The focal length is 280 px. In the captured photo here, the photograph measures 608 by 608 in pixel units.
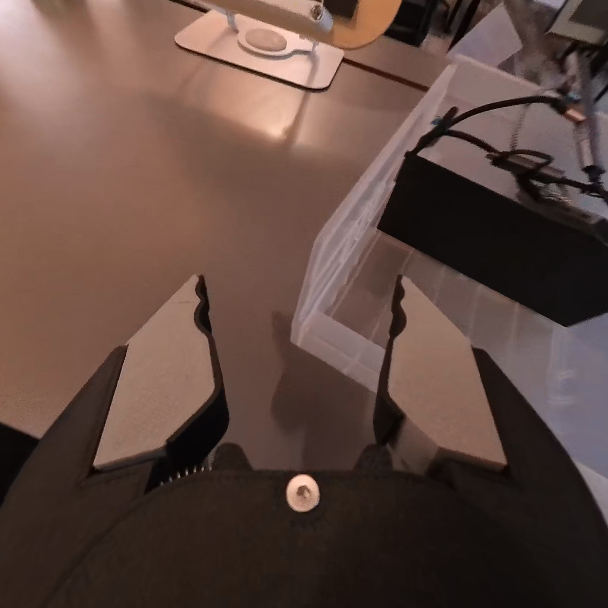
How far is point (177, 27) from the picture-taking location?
40.9 cm

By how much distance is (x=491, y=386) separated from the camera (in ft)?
0.248

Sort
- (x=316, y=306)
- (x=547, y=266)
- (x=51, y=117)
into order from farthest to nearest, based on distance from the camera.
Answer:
(x=51, y=117) → (x=547, y=266) → (x=316, y=306)

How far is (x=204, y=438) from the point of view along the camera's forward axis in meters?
0.069

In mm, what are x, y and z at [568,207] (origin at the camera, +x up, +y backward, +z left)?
(70, -205, -191)

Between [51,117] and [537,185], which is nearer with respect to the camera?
[537,185]

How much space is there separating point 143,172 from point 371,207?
0.697ft

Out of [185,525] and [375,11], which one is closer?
[185,525]

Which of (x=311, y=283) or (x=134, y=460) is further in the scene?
(x=311, y=283)

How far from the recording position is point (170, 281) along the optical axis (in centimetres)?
21.1

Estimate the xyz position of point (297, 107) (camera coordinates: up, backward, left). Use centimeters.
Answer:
(25.1, -35.7, 0.9)

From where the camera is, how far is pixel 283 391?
186mm

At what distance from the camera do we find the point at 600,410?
0.216 metres

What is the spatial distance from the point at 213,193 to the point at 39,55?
0.963ft

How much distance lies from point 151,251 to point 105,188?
8.2cm

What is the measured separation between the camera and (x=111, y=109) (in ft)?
0.967

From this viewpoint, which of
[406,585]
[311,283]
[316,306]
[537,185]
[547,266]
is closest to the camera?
[406,585]

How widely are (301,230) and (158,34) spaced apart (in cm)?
39.3

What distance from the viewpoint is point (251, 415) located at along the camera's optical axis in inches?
6.93

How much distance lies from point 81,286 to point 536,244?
326 millimetres

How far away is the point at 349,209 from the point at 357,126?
296mm

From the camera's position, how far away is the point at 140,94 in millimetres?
316

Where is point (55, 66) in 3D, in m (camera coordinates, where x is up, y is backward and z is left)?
(0.270, -0.315, 0.284)
